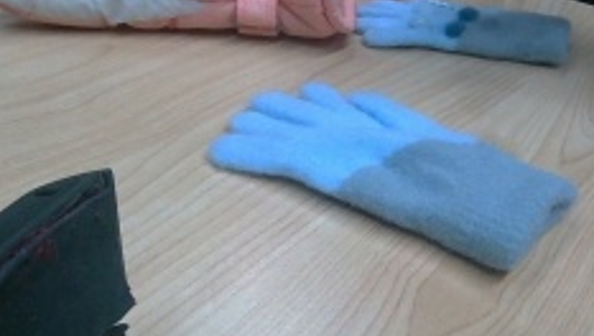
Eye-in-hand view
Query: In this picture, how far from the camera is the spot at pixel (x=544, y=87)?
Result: 29cm from the camera.
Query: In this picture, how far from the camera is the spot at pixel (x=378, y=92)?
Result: 28cm from the camera.
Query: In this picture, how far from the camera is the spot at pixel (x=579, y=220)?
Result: 20cm from the camera.
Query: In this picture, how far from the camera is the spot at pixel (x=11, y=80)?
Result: 27cm from the camera.
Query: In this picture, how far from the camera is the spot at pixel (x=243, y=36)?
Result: 32cm from the camera.
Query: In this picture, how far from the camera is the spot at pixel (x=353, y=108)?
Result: 25cm from the camera.
